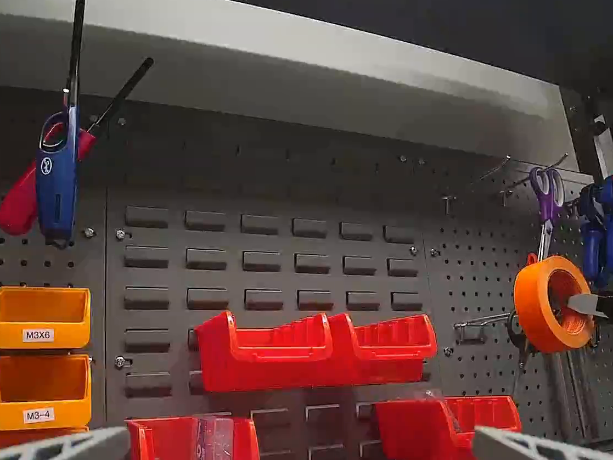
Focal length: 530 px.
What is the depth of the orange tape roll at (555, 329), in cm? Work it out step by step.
True size ≈ 11.3 cm
Opposite edges: (547, 259), (558, 352)
Apparent size = √((558 − 547)² + (352 − 259)²) = 94 px
Depth = focal length × true size / apparent size = 530 × 11.3 / 94 = 63.7 cm
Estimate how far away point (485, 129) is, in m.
1.08
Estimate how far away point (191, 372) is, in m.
0.63
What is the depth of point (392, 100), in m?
1.00
